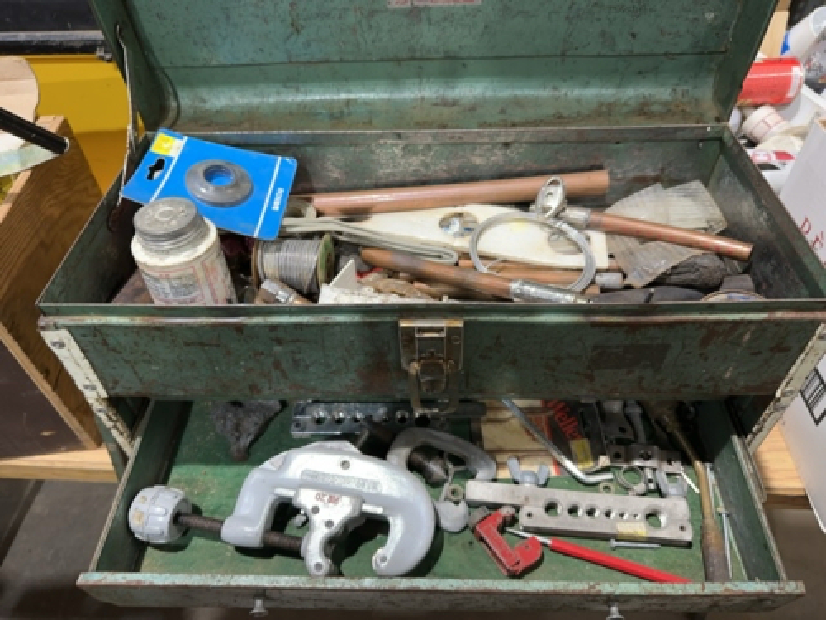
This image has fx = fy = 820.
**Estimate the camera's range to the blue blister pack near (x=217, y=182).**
589 millimetres

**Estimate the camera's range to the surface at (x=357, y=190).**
661 millimetres

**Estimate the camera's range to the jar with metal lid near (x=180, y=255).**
493 millimetres

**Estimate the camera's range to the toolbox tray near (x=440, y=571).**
554 millimetres

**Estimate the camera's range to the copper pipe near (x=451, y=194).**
641 millimetres

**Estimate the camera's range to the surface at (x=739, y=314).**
477 millimetres

